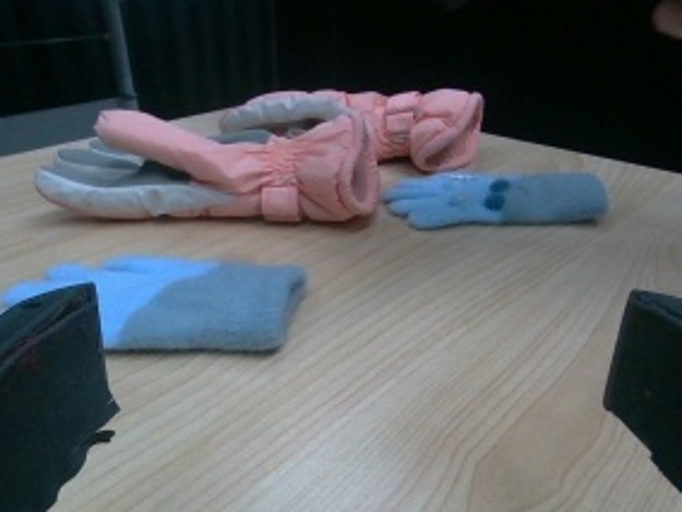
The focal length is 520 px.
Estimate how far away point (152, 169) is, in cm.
31.9
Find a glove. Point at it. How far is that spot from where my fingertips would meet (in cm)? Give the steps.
Where the fingertips would meet: at (351, 323), depth ~ 11.4 cm
Glove: at (447, 198), depth ~ 33.1 cm
Forward = object depth - fingertip depth = 33.1 - 11.4 = 21.7 cm
Right of the fingertips ~ 7.9 cm
Down from the fingertips ~ -6.5 cm
Distance = sqrt(forward**2 + right**2 + down**2) = sqrt(21.7**2 + 7.9**2 + (-6.5)**2) = 24.0 cm
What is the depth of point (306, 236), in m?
0.30
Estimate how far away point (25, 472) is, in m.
0.07
